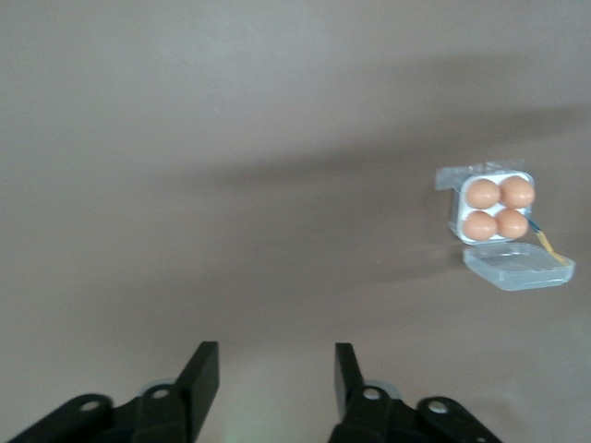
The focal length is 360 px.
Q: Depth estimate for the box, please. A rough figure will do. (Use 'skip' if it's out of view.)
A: roughly 20 inches
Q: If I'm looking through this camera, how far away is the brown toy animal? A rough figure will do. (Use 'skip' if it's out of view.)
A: skip
